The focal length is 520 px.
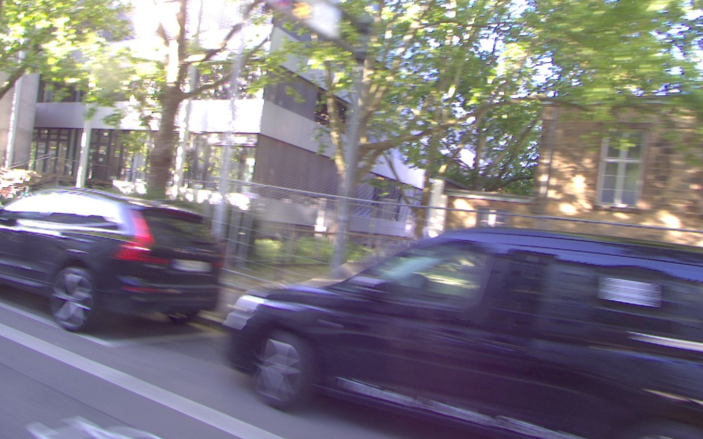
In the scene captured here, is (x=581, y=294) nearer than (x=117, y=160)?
Yes

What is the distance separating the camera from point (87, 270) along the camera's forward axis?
5.97m

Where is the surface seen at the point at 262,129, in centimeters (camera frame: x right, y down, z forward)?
(-461, -449, 2686)

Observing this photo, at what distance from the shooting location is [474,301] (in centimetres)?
400

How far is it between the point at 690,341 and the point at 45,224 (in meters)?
6.95

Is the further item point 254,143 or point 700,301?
point 254,143

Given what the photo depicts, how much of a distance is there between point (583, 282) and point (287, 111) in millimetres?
26204

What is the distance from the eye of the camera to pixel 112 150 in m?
37.9

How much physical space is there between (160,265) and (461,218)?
19.3 m

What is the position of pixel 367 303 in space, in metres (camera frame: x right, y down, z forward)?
(0.12, 0.65, 4.19)

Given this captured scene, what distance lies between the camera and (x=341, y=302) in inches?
169

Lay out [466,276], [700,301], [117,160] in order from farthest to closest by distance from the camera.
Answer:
1. [117,160]
2. [466,276]
3. [700,301]

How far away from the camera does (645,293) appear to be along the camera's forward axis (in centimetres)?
356

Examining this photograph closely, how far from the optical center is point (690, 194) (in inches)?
777

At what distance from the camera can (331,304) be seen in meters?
4.25

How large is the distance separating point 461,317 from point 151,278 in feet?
12.1

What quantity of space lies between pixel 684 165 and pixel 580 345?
19712mm

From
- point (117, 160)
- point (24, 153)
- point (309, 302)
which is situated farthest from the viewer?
point (117, 160)

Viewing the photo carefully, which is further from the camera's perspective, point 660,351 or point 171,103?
point 171,103

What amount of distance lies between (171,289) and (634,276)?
4.72m

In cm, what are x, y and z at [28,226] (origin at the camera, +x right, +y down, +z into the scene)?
(-420, 9, 663)

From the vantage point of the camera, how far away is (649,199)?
66.8 ft

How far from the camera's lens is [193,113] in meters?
29.0
